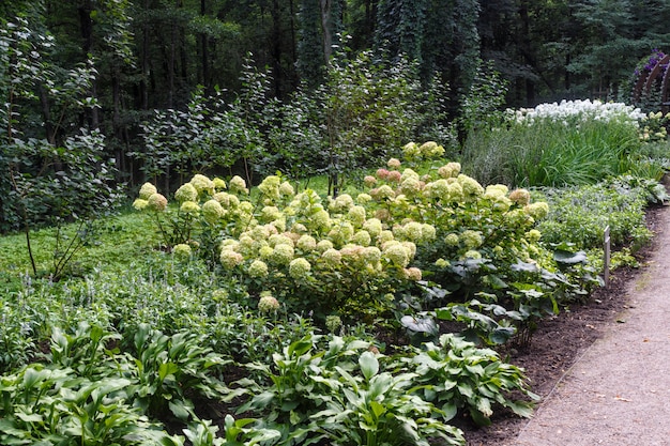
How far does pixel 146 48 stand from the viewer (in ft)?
55.6

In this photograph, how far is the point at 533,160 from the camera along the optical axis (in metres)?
7.58

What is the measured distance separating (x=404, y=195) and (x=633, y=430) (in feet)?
7.41

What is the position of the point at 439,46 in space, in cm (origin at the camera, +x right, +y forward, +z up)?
(286, 1552, 485)

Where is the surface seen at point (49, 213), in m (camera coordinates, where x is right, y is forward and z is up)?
(-3.42, 6.77, 0.12)

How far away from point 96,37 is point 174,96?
8.00 metres

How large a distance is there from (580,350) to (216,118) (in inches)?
161

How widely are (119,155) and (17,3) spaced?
14.9 m

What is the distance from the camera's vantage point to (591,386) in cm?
313

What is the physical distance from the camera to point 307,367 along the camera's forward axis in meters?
2.64

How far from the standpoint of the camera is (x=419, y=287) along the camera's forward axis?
3.87 m

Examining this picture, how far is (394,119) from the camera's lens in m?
7.43

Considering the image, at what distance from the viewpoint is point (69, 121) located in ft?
46.9

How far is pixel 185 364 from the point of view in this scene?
107 inches

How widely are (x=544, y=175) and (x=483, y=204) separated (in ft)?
11.6

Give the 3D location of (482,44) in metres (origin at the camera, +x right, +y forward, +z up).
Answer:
(5.51, 21.17, 6.70)

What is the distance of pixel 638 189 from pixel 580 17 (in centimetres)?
1624

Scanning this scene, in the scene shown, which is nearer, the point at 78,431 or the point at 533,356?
the point at 78,431

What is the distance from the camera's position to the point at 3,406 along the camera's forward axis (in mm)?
2225

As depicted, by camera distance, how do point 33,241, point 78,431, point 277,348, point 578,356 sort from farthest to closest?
point 33,241 > point 578,356 > point 277,348 > point 78,431

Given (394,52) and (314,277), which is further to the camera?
(394,52)

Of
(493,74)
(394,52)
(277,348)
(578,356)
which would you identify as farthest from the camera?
(394,52)

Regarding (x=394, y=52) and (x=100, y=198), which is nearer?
(x=100, y=198)
